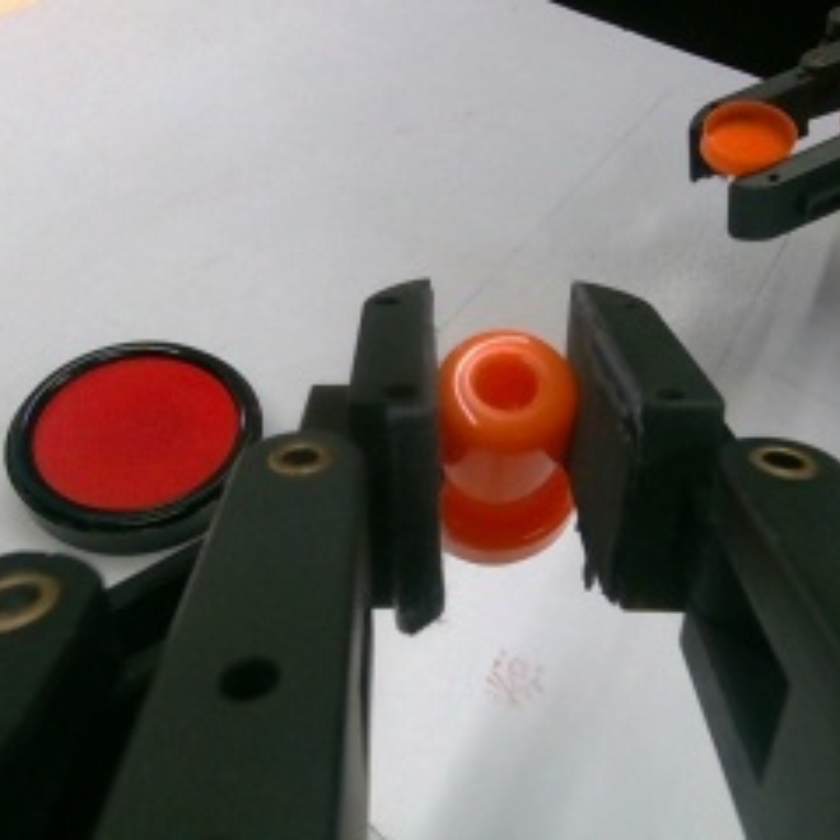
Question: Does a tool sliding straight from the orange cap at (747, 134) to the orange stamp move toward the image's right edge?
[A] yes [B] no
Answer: B

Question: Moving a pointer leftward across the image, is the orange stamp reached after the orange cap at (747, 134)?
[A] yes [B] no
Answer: A

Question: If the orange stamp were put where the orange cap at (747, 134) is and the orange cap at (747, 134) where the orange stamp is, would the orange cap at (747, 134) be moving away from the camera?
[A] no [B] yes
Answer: A

